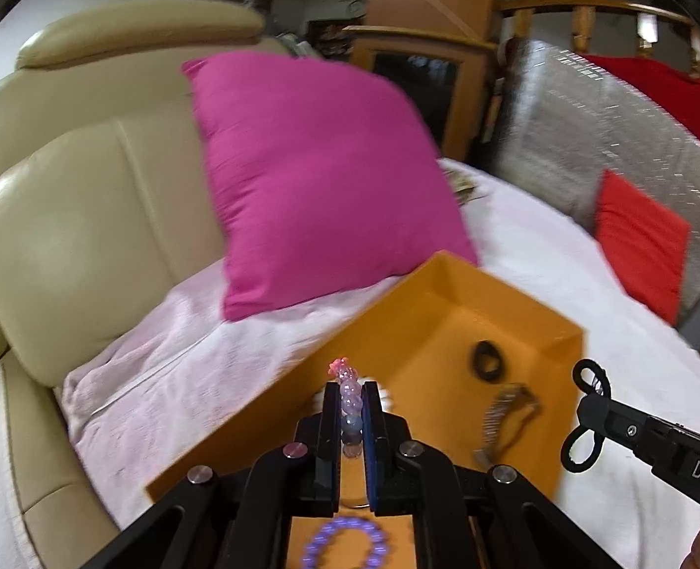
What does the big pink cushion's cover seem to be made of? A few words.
Woven fabric
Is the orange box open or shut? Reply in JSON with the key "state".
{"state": "open"}
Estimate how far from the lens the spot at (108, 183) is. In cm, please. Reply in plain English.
Depth: 25.0 centimetres.
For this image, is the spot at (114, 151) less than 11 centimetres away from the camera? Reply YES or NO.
NO
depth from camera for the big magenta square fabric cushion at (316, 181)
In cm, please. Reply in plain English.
Approximately 29.2 centimetres.
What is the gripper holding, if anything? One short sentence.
It is holding a beaded bracelet with translucent pinkish-purple beads.
